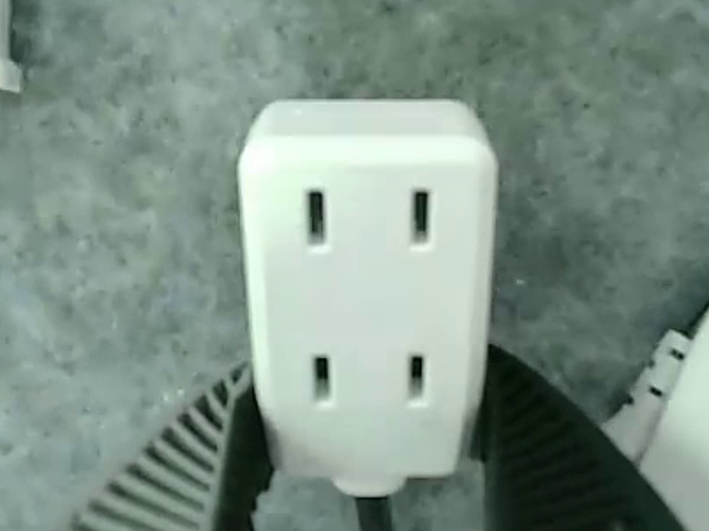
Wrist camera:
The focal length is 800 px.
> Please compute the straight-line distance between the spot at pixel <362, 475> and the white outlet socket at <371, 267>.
approx. 3.3 centimeters
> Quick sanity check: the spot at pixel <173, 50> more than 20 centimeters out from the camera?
no
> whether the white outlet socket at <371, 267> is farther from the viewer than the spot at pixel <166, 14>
no
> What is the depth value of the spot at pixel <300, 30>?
approx. 12.1 centimeters
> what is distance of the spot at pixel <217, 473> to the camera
approx. 9.6 centimeters
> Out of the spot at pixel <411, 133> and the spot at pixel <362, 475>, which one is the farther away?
the spot at pixel <362, 475>
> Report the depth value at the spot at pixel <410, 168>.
approx. 9.2 centimeters
